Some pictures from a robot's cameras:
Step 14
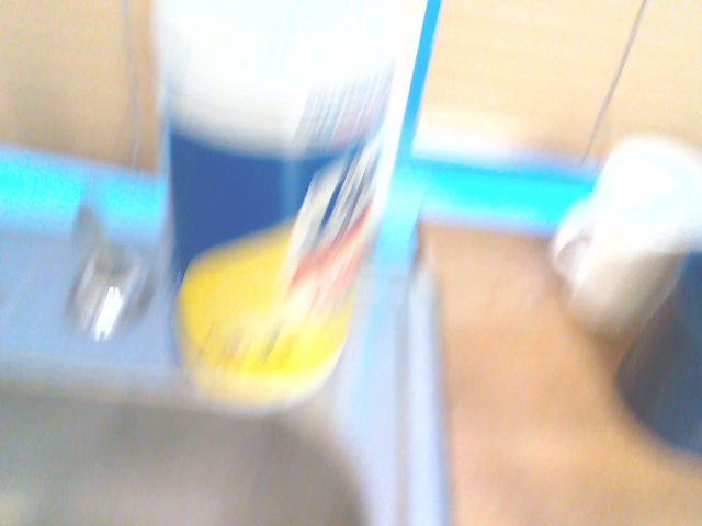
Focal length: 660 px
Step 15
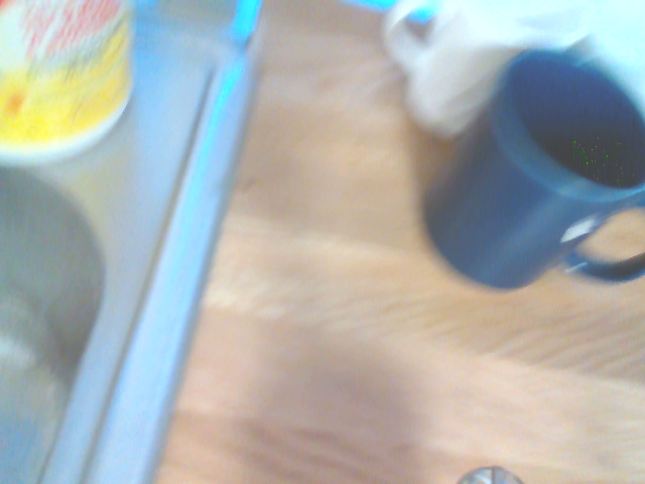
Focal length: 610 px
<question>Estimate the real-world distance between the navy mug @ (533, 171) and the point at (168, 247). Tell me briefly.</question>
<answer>Looks like 0.168 metres.</answer>
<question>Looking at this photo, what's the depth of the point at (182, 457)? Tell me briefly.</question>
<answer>0.252 metres from the camera.</answer>
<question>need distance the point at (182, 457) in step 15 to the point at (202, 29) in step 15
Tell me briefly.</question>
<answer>About 0.240 metres apart.</answer>
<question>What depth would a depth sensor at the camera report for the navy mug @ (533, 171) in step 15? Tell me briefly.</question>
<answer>0.257 metres.</answer>
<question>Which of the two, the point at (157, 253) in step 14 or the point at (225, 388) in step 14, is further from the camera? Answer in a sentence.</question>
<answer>The point at (157, 253) in step 14, it's more distant.</answer>
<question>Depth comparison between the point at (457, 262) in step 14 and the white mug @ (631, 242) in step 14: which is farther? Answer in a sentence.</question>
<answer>The point at (457, 262) in step 14 is deeper.</answer>
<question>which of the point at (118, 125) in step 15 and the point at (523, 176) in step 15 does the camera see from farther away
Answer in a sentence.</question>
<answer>The point at (118, 125) in step 15, it's more distant.</answer>
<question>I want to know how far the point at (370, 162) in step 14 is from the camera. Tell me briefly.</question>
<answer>Roughly 0.299 metres.</answer>
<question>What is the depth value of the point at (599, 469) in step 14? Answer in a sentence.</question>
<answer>The point at (599, 469) in step 14 sits about 0.368 metres away.</answer>
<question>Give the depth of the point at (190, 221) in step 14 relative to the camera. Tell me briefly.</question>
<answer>Roughly 0.293 metres.</answer>
